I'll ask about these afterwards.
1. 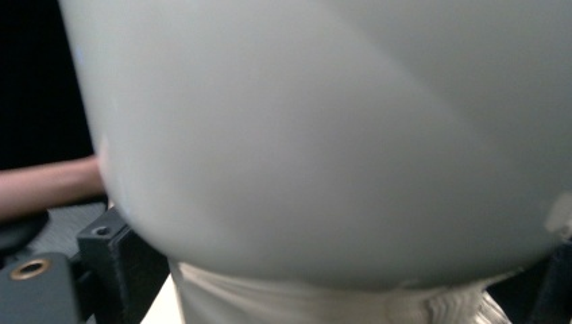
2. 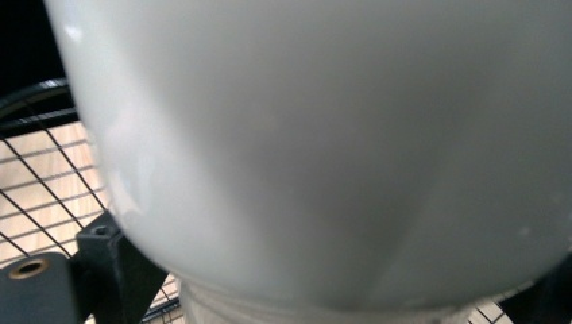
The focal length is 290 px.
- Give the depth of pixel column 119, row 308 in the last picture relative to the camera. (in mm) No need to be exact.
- About 63 millimetres.
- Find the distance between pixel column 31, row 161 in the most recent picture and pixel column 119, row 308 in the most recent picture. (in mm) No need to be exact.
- My estimate is 371 millimetres.
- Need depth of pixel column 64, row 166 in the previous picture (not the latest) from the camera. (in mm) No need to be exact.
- Roughly 387 millimetres from the viewpoint.
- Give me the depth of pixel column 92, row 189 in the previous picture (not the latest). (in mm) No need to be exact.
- Close to 393 millimetres.
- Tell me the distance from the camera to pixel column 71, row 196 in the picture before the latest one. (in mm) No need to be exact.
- I'd say 383 millimetres.
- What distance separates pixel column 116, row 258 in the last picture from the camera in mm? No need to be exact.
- I'd say 62 millimetres.
